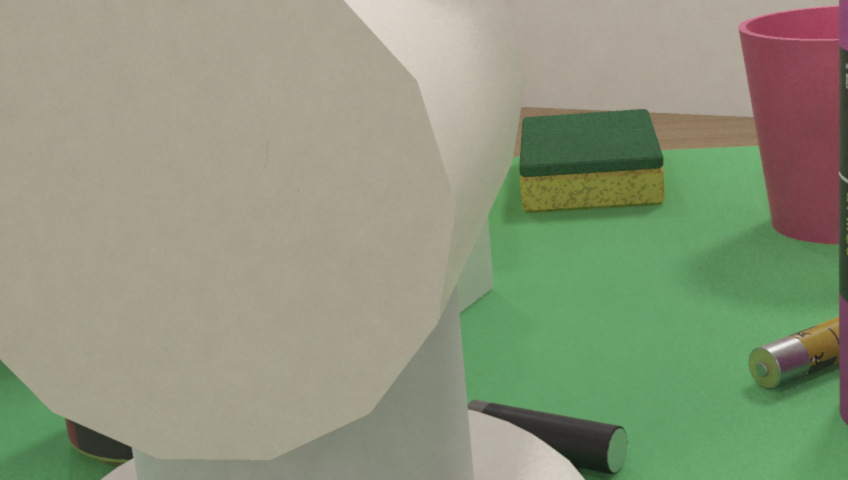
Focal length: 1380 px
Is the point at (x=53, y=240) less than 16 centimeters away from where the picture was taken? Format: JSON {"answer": false}
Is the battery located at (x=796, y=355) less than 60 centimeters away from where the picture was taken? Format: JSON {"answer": true}
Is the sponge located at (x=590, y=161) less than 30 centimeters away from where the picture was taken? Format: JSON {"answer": false}
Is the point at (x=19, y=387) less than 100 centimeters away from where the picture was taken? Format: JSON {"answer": true}
